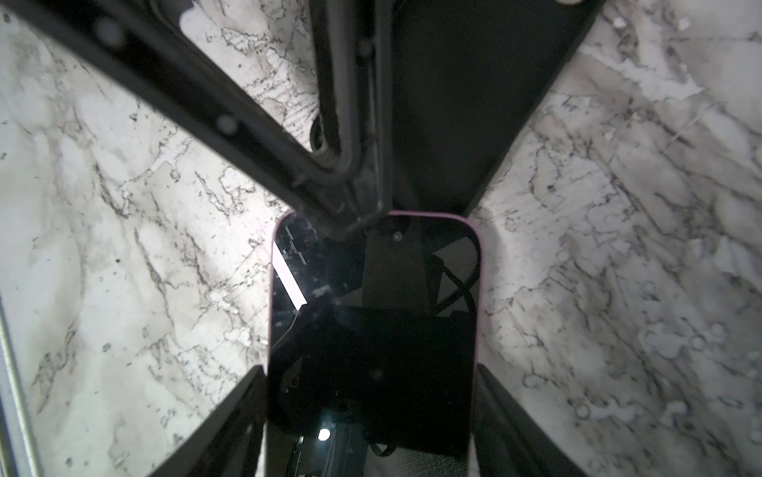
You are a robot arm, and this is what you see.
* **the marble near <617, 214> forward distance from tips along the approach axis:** 0.032 m
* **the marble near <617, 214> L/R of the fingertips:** right
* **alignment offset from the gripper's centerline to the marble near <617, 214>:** right: 0.098 m; up: 0.046 m
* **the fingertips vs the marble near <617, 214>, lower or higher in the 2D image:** lower
